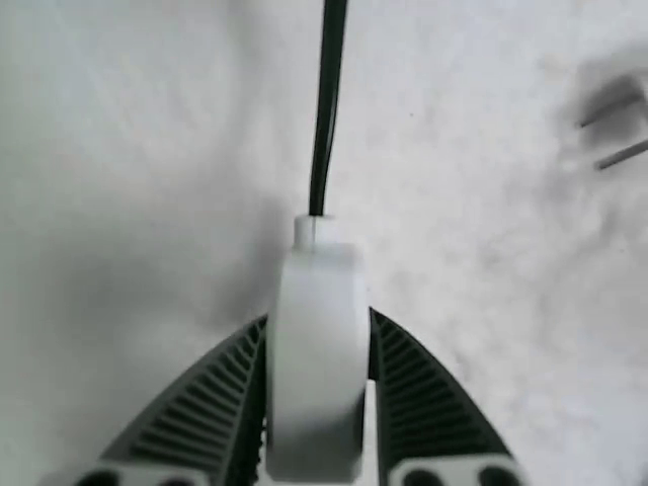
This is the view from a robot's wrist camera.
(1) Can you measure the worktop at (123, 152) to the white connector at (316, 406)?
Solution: 8.7 cm
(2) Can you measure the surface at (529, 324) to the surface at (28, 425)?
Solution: 18.6 cm
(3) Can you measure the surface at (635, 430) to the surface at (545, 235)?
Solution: 10.2 cm
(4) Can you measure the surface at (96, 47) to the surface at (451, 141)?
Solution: 9.7 cm
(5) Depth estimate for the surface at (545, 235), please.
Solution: Close to 14.3 cm.
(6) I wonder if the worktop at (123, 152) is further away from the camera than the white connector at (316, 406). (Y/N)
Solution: Y.
